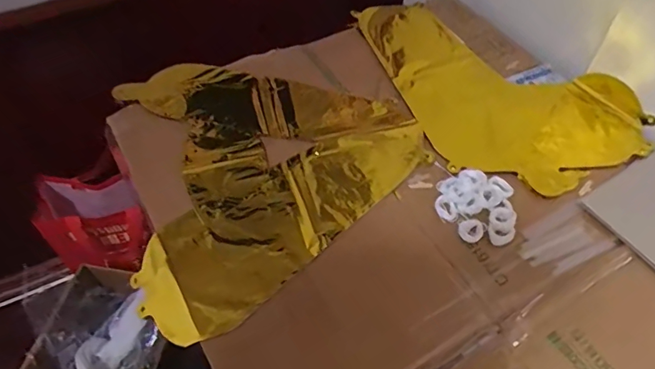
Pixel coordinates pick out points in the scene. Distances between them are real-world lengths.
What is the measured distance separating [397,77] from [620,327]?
0.405m

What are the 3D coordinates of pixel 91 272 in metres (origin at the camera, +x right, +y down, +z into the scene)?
(-0.519, 0.195, 1.050)

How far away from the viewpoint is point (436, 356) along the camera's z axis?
17.22 inches

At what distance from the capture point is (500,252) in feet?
1.640

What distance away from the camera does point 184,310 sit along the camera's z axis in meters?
0.472

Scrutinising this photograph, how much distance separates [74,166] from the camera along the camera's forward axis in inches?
39.77

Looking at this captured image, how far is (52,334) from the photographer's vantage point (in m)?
0.961

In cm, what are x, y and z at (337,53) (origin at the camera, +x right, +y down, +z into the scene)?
(1.6, -20.4, 74.4)

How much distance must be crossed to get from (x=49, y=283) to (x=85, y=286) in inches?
19.07

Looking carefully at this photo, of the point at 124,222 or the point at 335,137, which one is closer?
the point at 335,137

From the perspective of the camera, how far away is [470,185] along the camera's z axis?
54.0cm

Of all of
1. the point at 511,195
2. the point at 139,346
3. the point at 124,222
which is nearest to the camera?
the point at 511,195

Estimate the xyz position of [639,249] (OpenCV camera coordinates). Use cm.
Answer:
(33.5, 7.0, 51.2)

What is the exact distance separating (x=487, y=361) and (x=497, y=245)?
0.125 m

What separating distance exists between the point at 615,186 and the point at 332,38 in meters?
0.444

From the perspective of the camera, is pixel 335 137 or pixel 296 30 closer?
pixel 335 137

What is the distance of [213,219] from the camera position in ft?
1.731

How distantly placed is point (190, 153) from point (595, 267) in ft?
1.525

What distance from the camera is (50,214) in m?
1.033

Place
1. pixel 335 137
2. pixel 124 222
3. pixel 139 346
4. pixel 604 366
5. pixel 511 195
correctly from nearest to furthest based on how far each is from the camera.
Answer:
pixel 604 366 < pixel 511 195 < pixel 335 137 < pixel 139 346 < pixel 124 222

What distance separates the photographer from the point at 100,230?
3.539 feet

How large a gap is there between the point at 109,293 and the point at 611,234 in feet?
3.140

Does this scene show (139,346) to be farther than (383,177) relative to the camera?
Yes
